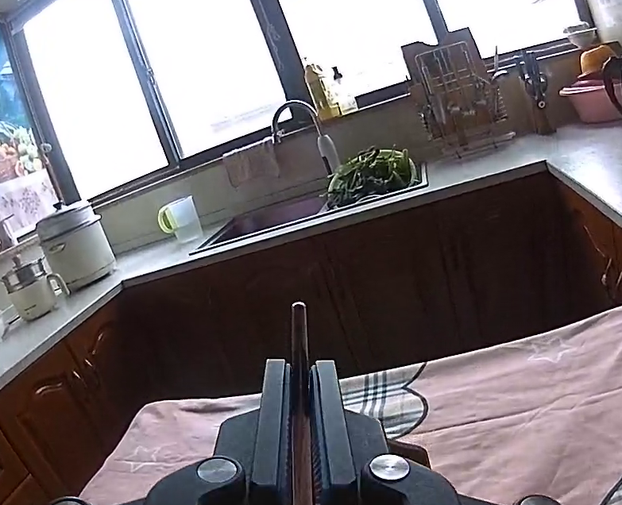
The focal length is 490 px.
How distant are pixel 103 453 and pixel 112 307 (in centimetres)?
49.8

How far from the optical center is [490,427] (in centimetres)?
47.2

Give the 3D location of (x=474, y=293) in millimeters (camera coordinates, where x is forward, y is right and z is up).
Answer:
(1388, 483, -121)

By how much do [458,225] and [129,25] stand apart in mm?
1795

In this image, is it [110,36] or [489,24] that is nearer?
[489,24]

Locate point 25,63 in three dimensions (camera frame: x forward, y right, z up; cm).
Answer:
(217.9, -153.5, 102.6)

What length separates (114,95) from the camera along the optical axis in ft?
7.254

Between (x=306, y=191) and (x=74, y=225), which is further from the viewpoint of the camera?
(x=306, y=191)

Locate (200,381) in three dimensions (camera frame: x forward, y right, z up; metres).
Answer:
(1.702, -0.397, -0.468)

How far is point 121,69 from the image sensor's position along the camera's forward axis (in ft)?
7.080

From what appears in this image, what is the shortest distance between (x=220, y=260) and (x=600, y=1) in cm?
173.1

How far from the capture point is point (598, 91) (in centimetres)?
131.8

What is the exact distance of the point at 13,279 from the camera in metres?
1.472

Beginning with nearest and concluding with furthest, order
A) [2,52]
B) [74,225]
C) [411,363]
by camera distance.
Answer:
[411,363] < [74,225] < [2,52]

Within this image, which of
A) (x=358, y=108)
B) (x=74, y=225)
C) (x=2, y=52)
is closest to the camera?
(x=74, y=225)

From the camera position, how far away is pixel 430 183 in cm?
138.8

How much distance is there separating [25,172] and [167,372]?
4.246 ft

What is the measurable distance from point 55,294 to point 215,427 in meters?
1.207

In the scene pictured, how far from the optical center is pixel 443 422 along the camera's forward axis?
0.508 m

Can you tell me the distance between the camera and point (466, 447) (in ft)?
1.506

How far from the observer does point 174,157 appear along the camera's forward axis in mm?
2235

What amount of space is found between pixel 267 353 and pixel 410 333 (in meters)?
0.477

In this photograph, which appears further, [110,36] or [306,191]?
[110,36]
